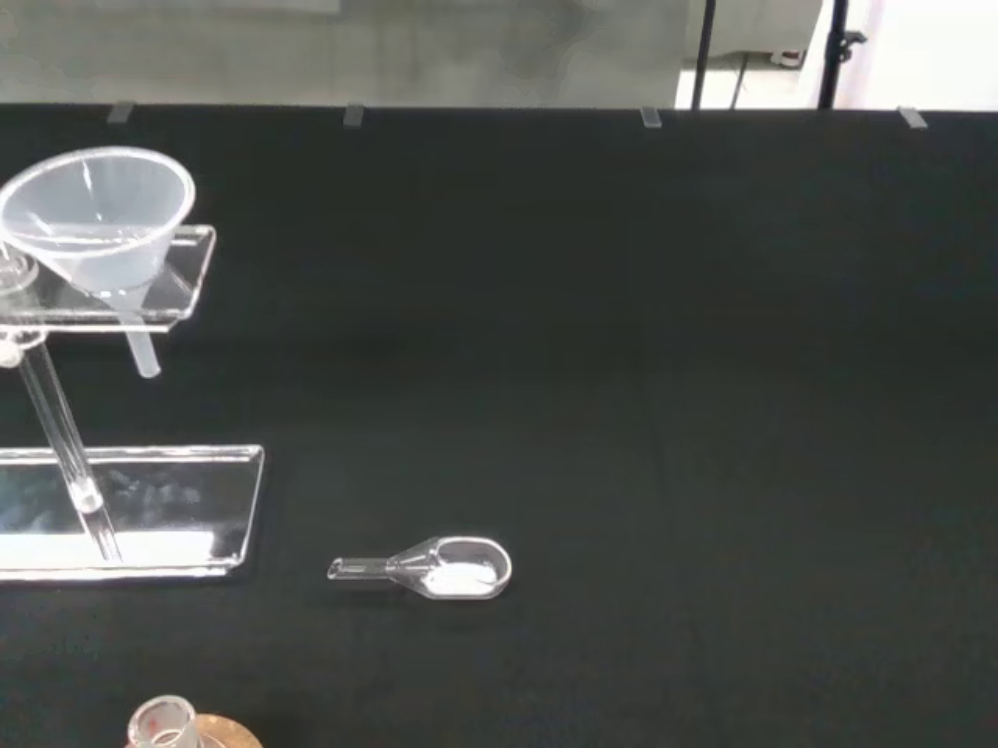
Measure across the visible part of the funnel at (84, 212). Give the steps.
Actual span ≈ 8.6 cm
Edges: (9, 180), (168, 249)
Span in the image = √((168 - 9)² + (249 - 180)²) = 173 px
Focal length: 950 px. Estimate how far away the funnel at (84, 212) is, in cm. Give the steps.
Distance = focal length × actual span / span in the image = 950 × 8.6 / 173 = 47.2 cm
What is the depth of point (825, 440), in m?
0.665
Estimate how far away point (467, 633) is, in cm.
53.9
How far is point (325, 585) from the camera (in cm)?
56.0
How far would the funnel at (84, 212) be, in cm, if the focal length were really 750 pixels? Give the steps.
Distance = focal length × actual span / span in the image = 750 × 8.6 / 173 = 37.3 cm
